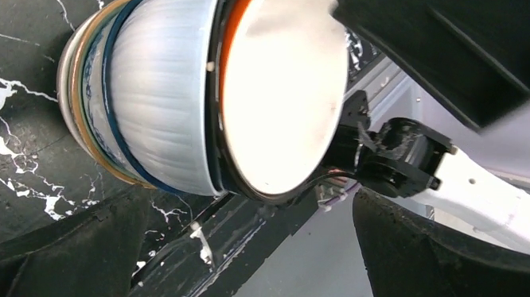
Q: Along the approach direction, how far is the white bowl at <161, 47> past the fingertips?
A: 4.1 centimeters
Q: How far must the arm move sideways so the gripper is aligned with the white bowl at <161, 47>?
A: left by 3.6 centimeters
